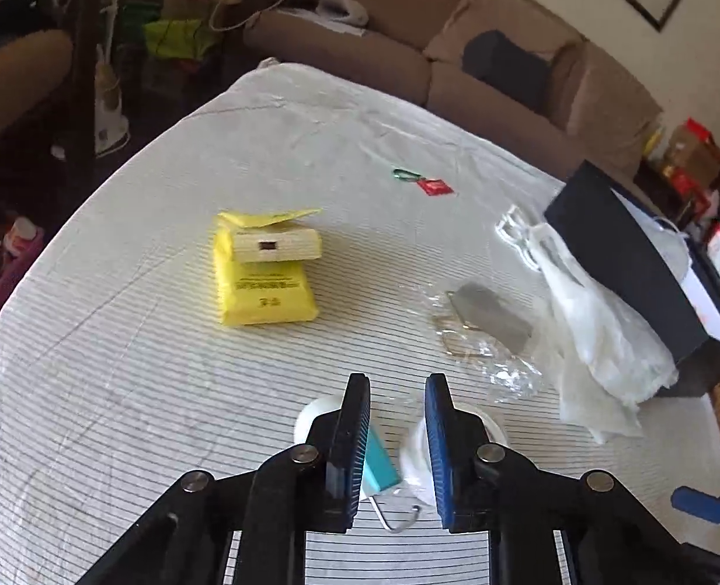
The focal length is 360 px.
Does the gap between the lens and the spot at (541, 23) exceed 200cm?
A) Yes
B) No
B
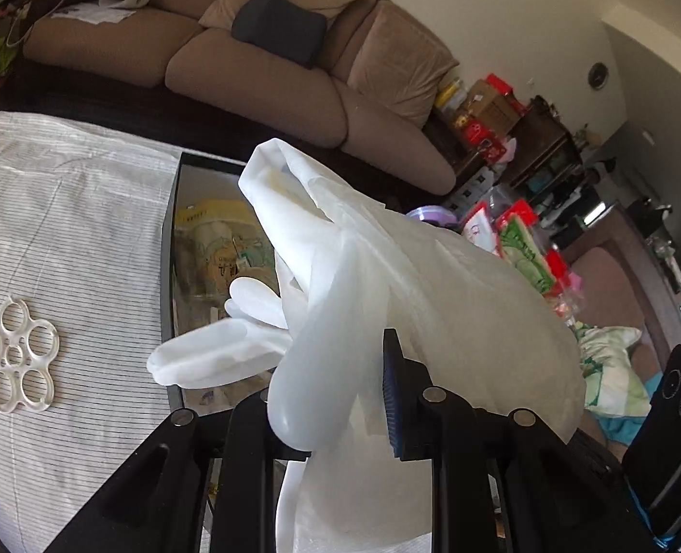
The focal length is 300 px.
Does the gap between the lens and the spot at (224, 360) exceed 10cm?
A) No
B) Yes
B
